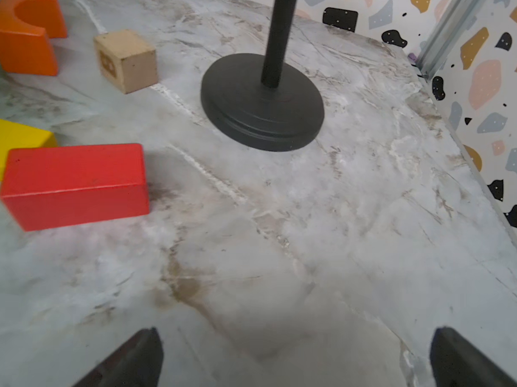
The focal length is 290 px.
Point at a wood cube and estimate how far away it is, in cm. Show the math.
Location: (127, 55)
Edge pixels: (100, 67), (155, 54)
Size in the image = √((155 - 100)² + (67 - 54)²) = 57 px
Real size ≈ 4.3 cm
Distance = focal length × real size / size in the image = 290 × 4.3 / 57 = 21.9 cm
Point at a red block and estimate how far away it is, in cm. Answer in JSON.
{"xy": [64, 186], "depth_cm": 13.5}
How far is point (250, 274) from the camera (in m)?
0.17
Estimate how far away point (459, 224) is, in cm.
24.9
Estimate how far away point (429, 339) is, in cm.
17.6
